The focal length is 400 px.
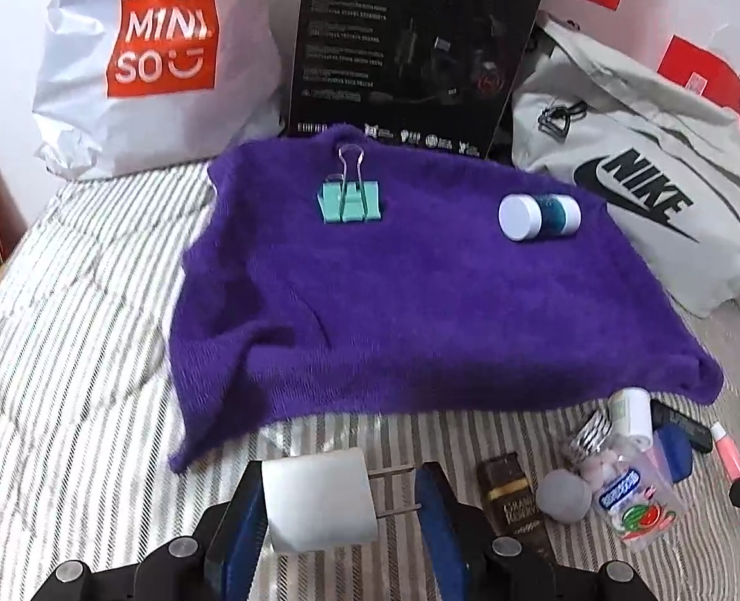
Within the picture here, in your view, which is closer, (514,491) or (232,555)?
(232,555)

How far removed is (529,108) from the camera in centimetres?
36.1

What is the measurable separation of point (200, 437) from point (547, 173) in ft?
1.30

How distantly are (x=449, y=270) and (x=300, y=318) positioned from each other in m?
0.11

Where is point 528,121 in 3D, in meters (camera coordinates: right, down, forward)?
(0.167, -0.195, 0.365)

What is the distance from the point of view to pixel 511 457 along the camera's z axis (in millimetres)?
173

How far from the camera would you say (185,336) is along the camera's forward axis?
0.15m

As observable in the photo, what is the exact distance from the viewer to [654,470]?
15.1cm

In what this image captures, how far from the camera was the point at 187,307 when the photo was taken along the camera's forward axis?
0.518 ft

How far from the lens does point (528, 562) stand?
0.202 feet

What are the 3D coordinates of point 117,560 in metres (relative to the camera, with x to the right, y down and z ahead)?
(-0.108, 0.106, 0.115)

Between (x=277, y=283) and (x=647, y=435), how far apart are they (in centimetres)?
23.4

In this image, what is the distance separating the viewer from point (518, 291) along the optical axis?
0.865ft

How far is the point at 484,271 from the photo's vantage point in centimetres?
27.2

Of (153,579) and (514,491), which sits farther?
(514,491)

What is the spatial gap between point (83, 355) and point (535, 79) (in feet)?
1.47

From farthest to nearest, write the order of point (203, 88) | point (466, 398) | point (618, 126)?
point (618, 126) → point (203, 88) → point (466, 398)

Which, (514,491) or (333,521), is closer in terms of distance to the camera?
(333,521)

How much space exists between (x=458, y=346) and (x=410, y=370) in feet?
0.20

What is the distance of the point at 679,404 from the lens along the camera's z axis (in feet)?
0.76

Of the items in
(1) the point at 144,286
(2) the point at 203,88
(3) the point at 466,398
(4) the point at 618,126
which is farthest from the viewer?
(4) the point at 618,126

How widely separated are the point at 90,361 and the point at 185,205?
0.489 ft

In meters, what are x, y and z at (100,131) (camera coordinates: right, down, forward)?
(-0.215, -0.153, 0.251)
